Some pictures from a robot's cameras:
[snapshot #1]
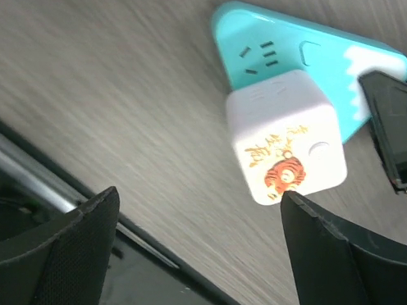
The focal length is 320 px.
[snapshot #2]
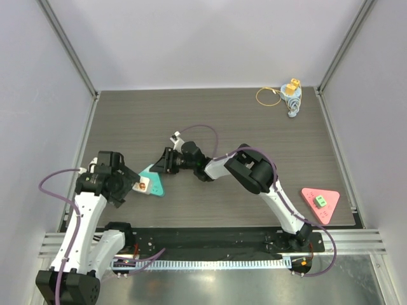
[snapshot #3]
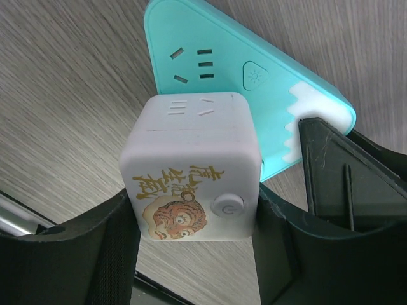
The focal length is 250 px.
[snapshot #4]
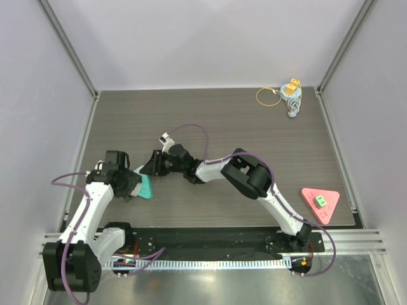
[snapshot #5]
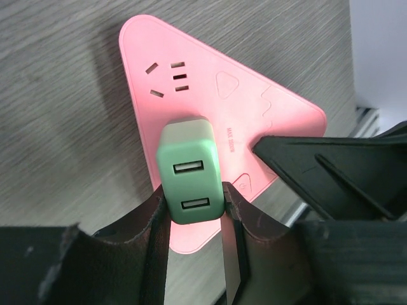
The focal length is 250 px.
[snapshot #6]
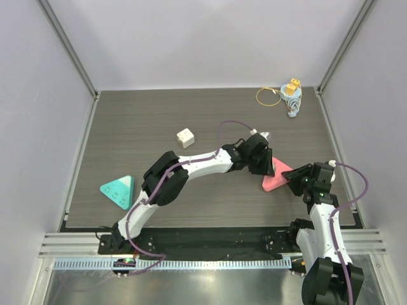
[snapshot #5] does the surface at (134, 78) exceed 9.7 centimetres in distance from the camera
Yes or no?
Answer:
yes
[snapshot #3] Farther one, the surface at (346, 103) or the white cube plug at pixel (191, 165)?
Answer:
the surface at (346, 103)
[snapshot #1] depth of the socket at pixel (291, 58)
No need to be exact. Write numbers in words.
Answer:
twenty centimetres
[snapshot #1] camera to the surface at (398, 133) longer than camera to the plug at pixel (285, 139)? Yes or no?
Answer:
yes
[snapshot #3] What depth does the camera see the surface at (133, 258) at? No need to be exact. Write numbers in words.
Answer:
twelve centimetres
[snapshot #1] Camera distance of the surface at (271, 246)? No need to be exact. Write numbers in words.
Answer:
thirty-four centimetres
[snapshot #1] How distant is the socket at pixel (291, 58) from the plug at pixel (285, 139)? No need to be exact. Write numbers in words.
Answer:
seven centimetres
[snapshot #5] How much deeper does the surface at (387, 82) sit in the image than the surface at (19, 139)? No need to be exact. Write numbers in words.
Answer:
twenty-six centimetres
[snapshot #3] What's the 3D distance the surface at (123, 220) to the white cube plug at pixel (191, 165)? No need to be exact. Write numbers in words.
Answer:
four centimetres
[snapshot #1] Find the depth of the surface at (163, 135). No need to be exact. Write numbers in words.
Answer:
twenty-five centimetres
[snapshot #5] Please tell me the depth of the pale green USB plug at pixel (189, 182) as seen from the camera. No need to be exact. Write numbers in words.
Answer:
eleven centimetres
